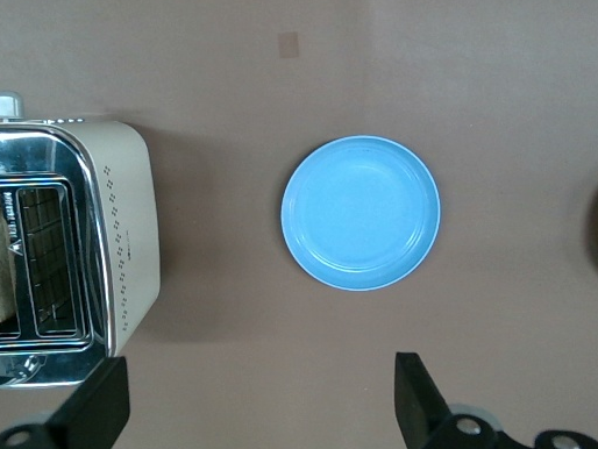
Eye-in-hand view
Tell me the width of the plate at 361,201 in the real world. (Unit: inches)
about 7.8 inches
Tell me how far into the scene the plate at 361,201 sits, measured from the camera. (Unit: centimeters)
about 57.6 centimeters
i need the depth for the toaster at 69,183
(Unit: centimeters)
about 38.7 centimeters
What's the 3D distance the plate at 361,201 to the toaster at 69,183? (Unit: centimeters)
about 33.8 centimeters
